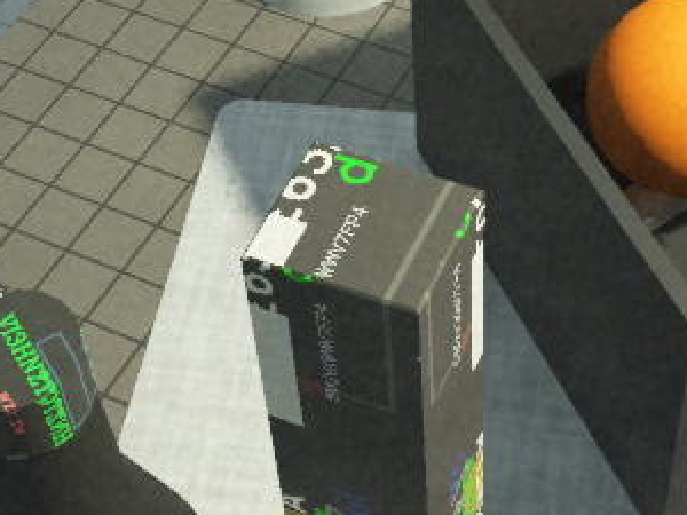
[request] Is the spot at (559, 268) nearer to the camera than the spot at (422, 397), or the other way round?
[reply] the spot at (422, 397)
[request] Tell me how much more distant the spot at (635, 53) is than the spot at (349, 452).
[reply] 15.4 centimeters
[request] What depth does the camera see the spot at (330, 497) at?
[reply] 45.3 centimeters
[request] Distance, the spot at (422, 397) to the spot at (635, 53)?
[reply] 23.3 centimeters
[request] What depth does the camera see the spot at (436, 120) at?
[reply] 62.9 centimeters
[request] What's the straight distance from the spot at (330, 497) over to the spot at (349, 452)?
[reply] 2.8 centimeters
